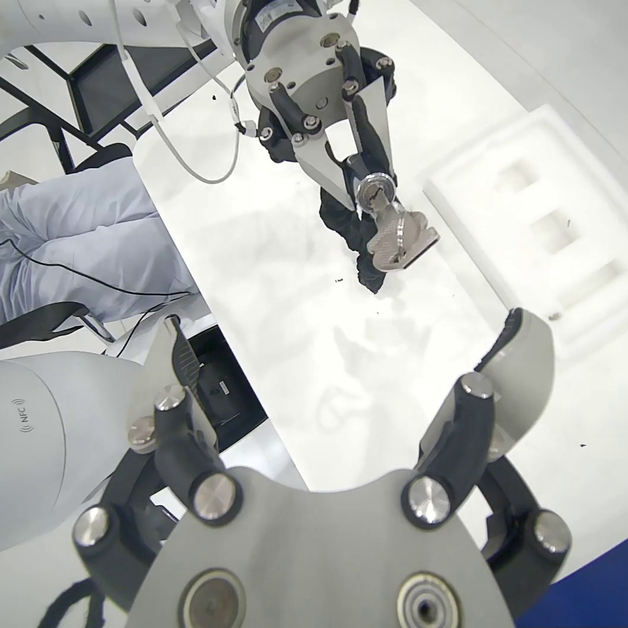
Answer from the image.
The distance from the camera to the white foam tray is 374mm.
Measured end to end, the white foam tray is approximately 324mm.
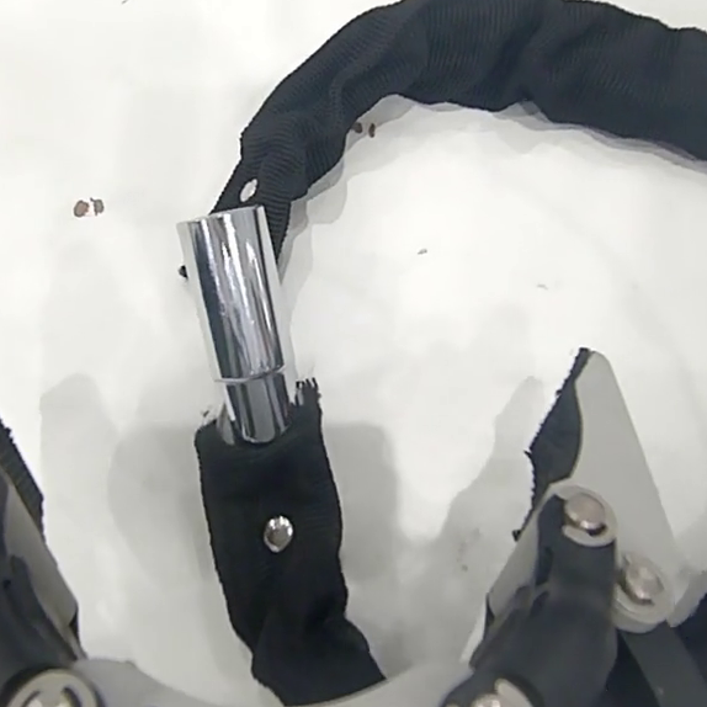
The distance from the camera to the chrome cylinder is 120mm.
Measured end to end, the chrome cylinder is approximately 48mm.
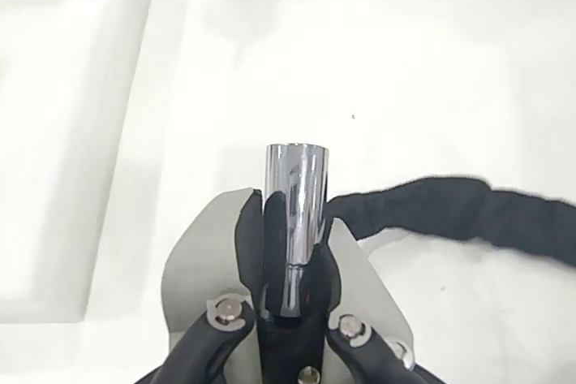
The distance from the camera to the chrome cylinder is 113mm.
